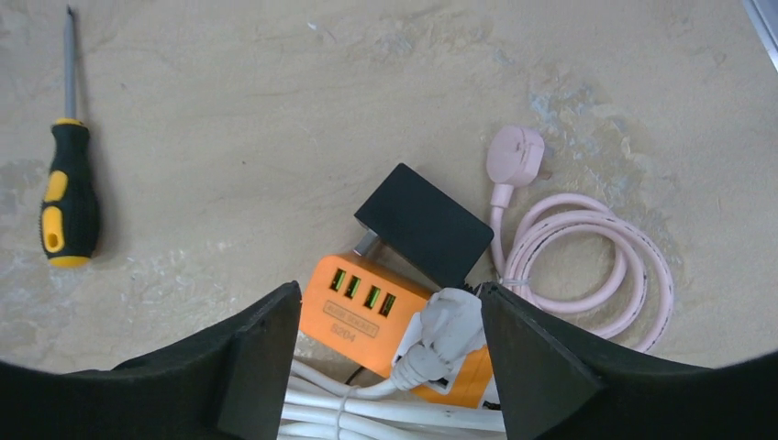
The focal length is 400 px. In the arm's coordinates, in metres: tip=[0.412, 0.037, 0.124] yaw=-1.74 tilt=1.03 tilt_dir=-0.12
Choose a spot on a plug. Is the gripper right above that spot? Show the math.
Plug: pixel (514, 156)
Spot straight below the gripper: (404, 301)
Gap right in the picture ≈ 0.064 m
Gap up in the picture ≈ 0.082 m
Picture right, in the arm's axes = (cos(yaw), sin(yaw)) = (cos(-1.74), sin(-1.74)) = (-0.168, -0.986)
Picture up, in the arm's axes = (-sin(yaw), cos(yaw)) = (0.986, -0.168)
Move = gap right * picture right + gap up * picture up = 0.064 * (-0.168, -0.986) + 0.082 * (0.986, -0.168) = (0.070, -0.077) m
Goal = tip + move = (0.412, 0.037) + (0.070, -0.077) = (0.482, -0.040) m
Length of the move = sqrt(0.070^2 + (-0.077)^2) = 0.104 m
Lined up (within 0.02 m)? 0.104 >= 0.02, so no
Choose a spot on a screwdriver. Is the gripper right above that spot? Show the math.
Screwdriver: pixel (69, 206)
Spot straight below the gripper: (404, 301)
Gap right in the picture ≈ -0.213 m
Gap up in the picture ≈ 0.060 m
Picture right, in the arm's axes = (cos(yaw), sin(yaw)) = (cos(-1.74), sin(-1.74)) = (-0.168, -0.986)
Picture up, in the arm's axes = (-sin(yaw), cos(yaw)) = (0.986, -0.168)
Move = gap right * picture right + gap up * picture up = -0.213 * (-0.168, -0.986) + 0.060 * (0.986, -0.168) = (0.095, 0.200) m
Goal = tip + move = (0.412, 0.037) + (0.095, 0.200) = (0.507, 0.237) m
Length of the move = sqrt(0.095^2 + 0.200^2) = 0.221 m
Lined up (within 0.02 m)? 0.221 >= 0.02, so no
